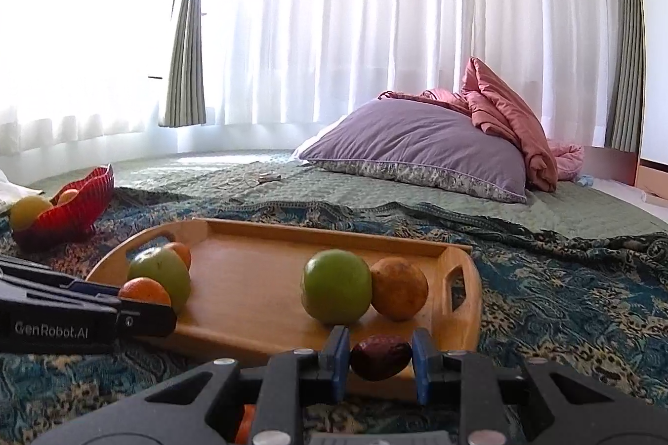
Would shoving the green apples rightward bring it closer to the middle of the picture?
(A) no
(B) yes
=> B
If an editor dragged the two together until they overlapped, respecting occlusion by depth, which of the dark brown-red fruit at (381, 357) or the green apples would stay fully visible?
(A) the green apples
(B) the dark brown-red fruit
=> B
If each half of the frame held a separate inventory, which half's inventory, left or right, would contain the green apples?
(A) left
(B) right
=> A
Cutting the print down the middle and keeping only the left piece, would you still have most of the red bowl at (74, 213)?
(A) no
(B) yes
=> B
